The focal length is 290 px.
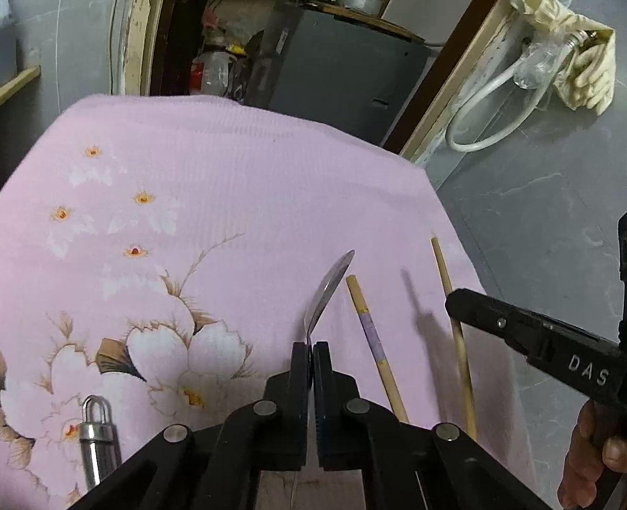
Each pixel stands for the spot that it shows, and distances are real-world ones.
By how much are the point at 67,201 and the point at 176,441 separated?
0.19 meters

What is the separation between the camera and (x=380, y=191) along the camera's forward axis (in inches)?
11.59

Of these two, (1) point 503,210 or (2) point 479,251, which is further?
(2) point 479,251

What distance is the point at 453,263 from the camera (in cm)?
27.4

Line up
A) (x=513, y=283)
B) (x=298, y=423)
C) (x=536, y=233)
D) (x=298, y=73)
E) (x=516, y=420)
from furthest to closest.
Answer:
1. (x=298, y=73)
2. (x=513, y=283)
3. (x=536, y=233)
4. (x=516, y=420)
5. (x=298, y=423)

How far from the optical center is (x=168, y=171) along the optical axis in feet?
0.66

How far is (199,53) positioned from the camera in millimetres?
1113

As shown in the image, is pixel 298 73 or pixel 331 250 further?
pixel 298 73

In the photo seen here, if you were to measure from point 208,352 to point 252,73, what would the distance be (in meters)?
1.36

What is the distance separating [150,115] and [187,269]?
7.02 inches

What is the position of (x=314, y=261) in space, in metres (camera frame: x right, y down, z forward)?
(0.001, 0.005, 0.206)

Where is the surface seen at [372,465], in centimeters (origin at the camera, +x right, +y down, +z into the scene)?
(1.4, 4.9, 5.3)

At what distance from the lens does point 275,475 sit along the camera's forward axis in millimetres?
114

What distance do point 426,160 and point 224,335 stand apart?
2.430 ft

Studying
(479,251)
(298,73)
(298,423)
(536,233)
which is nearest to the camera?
(298,423)

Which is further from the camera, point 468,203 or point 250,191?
point 468,203

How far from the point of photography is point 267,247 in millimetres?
197

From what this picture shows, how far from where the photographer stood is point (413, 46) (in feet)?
2.50

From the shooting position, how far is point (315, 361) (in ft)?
0.35

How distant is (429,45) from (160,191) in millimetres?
1079

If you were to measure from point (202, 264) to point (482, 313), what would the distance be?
16.8 centimetres

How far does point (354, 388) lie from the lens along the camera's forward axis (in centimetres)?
8.9

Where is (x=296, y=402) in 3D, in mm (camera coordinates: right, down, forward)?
(-5, 45, 80)
